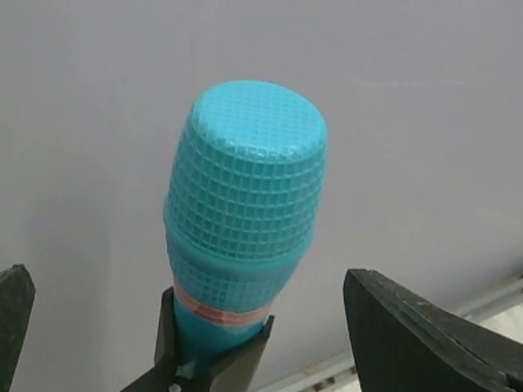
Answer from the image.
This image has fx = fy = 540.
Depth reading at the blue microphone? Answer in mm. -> 146 mm
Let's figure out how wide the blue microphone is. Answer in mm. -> 45 mm
